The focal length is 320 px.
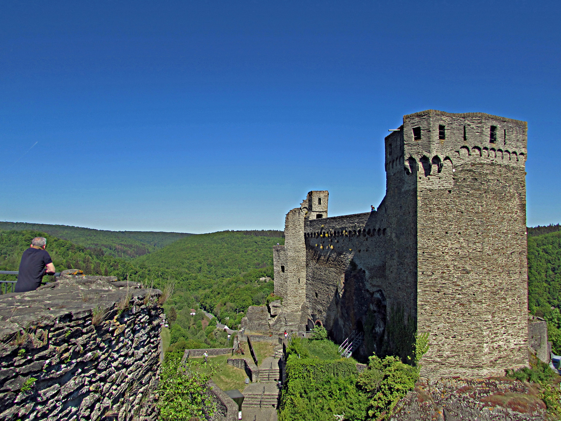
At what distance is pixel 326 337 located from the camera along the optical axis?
23.5 metres

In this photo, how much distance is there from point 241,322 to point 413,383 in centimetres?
1871

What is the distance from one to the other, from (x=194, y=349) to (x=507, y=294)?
2575 centimetres

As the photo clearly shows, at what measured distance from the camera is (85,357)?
461 centimetres

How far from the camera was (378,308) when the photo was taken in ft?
57.5

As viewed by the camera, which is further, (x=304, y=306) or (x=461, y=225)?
(x=304, y=306)

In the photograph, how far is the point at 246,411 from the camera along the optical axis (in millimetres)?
18609

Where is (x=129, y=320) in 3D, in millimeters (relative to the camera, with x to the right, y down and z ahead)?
(-2670, 1944, 5727)

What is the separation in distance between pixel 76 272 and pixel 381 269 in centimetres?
1545

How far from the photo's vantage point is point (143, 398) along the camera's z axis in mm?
6195

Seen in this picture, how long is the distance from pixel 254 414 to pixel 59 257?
68160 mm

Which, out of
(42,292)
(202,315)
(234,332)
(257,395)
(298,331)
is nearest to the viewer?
(42,292)

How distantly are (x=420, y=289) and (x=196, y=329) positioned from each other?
57.3 metres

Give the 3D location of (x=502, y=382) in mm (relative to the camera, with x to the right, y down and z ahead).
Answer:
(9037, 6994, 13133)

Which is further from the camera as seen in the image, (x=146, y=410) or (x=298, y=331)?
(x=298, y=331)

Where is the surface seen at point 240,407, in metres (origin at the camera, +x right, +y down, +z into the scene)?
(-2.35, 11.72, 19.22)

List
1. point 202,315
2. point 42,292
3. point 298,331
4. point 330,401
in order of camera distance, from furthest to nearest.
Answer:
point 202,315 → point 298,331 → point 330,401 → point 42,292

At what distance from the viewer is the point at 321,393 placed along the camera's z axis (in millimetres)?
15766

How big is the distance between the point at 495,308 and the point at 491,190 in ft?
16.4

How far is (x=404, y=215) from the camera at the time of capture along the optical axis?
14.8 m

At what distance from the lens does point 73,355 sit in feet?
14.4

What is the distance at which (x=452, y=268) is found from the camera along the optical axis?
1345cm

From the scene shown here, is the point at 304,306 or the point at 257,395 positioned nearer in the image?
the point at 257,395
